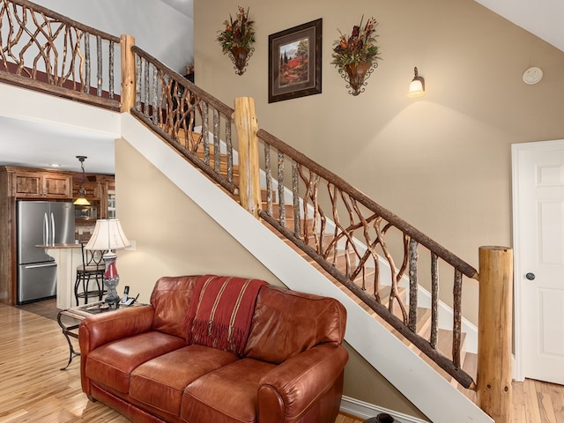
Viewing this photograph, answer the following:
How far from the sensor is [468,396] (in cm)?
225

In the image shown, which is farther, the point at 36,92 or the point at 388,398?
the point at 36,92

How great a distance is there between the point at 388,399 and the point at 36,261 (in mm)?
6259

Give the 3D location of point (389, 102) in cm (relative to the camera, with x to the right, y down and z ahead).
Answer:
(108, -109, 361)

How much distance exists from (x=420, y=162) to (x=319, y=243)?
4.91 feet

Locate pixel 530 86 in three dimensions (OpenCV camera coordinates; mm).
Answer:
(2059, -1031, 2971)

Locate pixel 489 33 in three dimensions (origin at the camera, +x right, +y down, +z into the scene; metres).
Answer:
(1.80, -1.54, 3.12)

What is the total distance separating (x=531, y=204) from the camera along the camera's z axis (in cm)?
298

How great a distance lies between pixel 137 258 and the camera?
3.73 m

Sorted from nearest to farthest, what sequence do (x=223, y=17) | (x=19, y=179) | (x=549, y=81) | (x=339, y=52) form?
(x=549, y=81), (x=339, y=52), (x=223, y=17), (x=19, y=179)

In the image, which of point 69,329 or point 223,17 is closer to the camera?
point 69,329

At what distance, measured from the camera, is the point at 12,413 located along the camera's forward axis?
100 inches

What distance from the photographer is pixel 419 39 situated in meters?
3.44

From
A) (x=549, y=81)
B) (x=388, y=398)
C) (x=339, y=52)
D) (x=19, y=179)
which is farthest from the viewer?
(x=19, y=179)

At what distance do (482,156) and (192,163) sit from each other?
2587mm

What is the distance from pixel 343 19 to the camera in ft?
12.7

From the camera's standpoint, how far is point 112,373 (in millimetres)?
2404

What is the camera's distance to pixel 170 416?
7.02 feet

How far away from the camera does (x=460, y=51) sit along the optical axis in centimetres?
324

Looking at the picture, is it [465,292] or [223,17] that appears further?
[223,17]

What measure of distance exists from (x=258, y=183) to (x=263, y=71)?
2179 mm

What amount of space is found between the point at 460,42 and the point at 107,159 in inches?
193

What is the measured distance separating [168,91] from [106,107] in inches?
27.6
